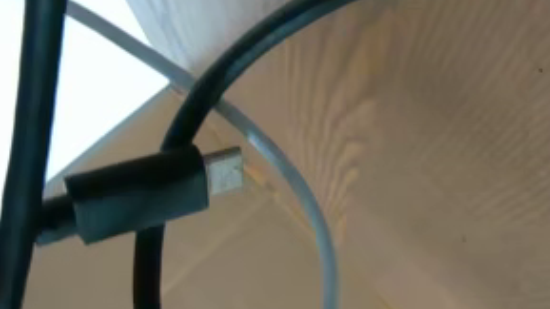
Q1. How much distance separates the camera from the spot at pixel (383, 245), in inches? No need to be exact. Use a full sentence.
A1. Seen from the camera, the spot at pixel (383, 245) lies at a depth of 22 inches.

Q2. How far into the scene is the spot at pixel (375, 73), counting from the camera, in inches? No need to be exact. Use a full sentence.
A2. The spot at pixel (375, 73) has a depth from the camera of 11 inches.

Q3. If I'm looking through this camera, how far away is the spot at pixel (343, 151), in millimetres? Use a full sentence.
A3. The z-distance from the camera to the spot at pixel (343, 151) is 436 millimetres.

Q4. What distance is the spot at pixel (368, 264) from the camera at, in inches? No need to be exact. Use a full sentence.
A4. From the lens, the spot at pixel (368, 264) is about 29 inches away.

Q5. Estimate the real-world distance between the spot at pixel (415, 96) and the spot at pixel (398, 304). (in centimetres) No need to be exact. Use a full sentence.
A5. distance from the spot at pixel (415, 96) to the spot at pixel (398, 304) is roughly 55 centimetres

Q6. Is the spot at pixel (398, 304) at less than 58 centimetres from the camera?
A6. no

